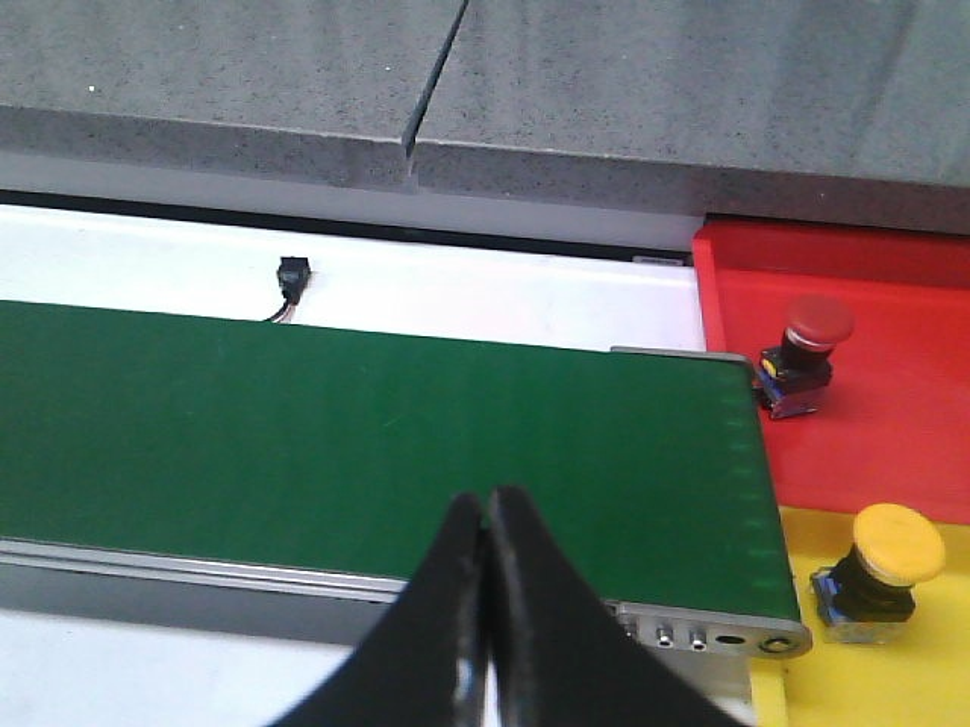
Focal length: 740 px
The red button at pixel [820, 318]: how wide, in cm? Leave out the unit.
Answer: 3.6
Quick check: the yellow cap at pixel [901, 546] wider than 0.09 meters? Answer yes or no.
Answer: No.
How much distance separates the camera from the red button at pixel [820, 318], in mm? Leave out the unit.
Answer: 430
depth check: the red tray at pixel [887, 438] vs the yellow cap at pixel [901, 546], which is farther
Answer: red tray
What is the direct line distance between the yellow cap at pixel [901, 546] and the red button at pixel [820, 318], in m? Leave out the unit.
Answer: 0.144
